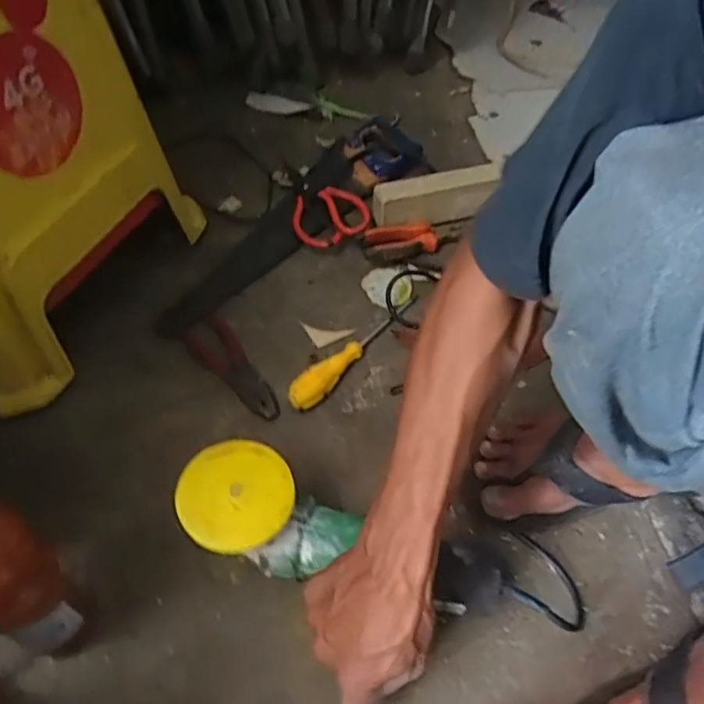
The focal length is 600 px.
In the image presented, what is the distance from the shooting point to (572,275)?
0.901ft

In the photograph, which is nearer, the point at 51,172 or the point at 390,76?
the point at 51,172

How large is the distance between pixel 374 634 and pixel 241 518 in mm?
139

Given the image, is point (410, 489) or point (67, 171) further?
point (67, 171)

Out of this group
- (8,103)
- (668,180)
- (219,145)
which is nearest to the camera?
(668,180)

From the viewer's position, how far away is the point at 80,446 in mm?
603

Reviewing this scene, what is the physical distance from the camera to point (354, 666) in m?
0.405

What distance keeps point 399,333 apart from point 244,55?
638 millimetres

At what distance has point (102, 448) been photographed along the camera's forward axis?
606 mm

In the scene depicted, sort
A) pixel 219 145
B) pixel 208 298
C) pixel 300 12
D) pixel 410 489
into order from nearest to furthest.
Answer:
pixel 410 489, pixel 208 298, pixel 219 145, pixel 300 12

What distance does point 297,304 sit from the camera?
745 millimetres

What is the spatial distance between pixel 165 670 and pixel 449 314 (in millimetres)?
377

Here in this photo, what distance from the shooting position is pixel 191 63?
100.5 cm

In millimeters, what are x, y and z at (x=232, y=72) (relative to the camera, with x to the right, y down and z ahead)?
(-205, -483, 1037)

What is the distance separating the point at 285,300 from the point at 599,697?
519mm

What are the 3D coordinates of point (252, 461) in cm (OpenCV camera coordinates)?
(-8.3, 9.1, 50.0)

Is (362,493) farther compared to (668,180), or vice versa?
(362,493)

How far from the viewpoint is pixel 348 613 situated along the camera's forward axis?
409 millimetres

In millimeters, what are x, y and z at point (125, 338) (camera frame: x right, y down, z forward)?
(-256, -15, 677)

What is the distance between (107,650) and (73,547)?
10.1 cm

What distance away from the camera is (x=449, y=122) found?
1013 mm

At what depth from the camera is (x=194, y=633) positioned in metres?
0.515

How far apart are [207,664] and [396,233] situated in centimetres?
53.8
